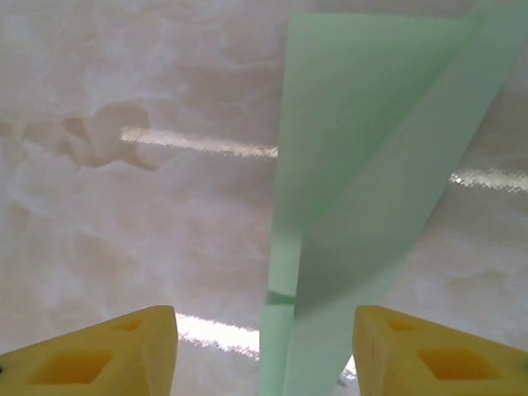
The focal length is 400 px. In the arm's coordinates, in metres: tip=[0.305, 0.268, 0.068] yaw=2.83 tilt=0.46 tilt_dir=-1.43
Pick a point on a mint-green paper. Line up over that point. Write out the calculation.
Mint-green paper: pixel (389, 95)
Going straight down, the gripper lands at: (297, 260)
Error right in the image ≈ 0.033 m
Error up in the image ≈ 0.061 m
Image right, in the arm's axes = (cos(yaw), sin(yaw)) = (cos(2.83), sin(2.83)) = (-0.952, 0.307)
Image up, in the arm's axes = (-sin(yaw), cos(yaw)) = (-0.307, -0.952)
Move = error right × image right + error up × image up = 0.033 × (-0.952, 0.307) + 0.061 × (-0.307, -0.952) = (-0.050, -0.048) m
New position = tip + move = (0.305, 0.268) + (-0.050, -0.048) = (0.255, 0.220) m
Distance to move = √((-0.050)² + (-0.048)²) = 0.069 m
Lined up already (within 0.02 m)? 0.069 ≥ 0.02, so no
